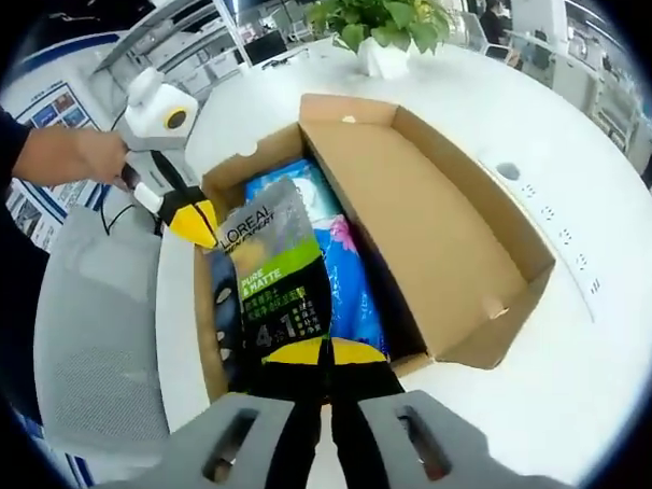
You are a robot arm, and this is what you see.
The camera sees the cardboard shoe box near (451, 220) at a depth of 19 centimeters.
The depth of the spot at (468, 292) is 14 centimeters.
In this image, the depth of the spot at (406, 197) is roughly 19 centimeters.
